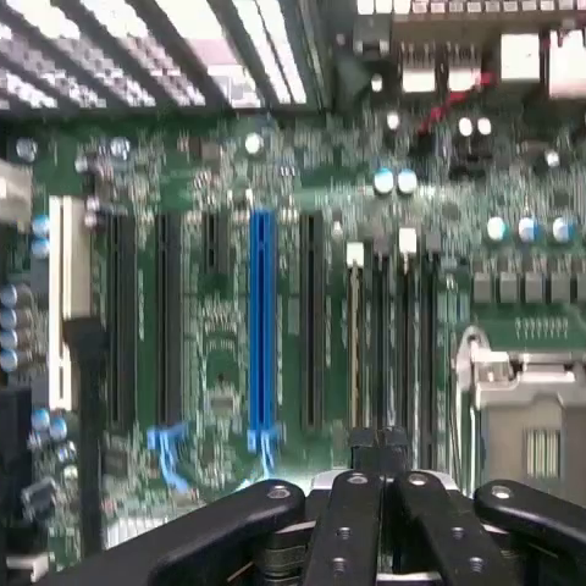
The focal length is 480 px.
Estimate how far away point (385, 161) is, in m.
0.202
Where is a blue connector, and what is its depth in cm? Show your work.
Location: (261, 427)
Endpoints: (262, 445), (263, 210)
Apparent span = √((263 − 262)² + (445 − 210)²) = 235 px
True span ≈ 9.5 cm
Distance = focal length × true span ÷ apparent span = 480 × 9.5 ÷ 235 = 19.4 cm
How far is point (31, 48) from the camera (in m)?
0.150
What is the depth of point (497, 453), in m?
0.198
